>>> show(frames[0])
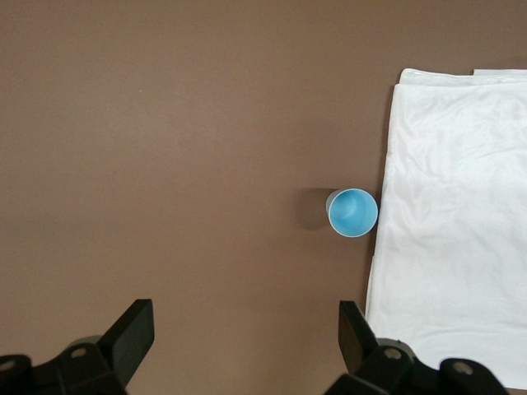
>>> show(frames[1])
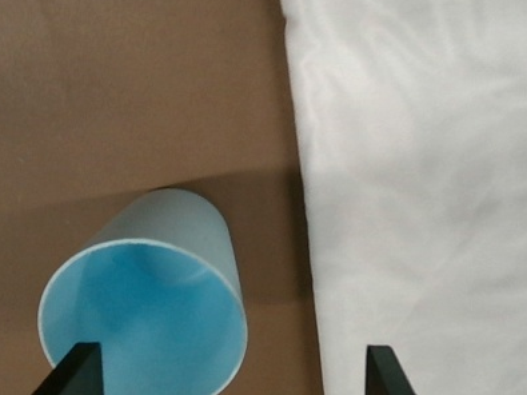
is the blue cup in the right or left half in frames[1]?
Left.
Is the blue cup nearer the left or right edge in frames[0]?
Right.
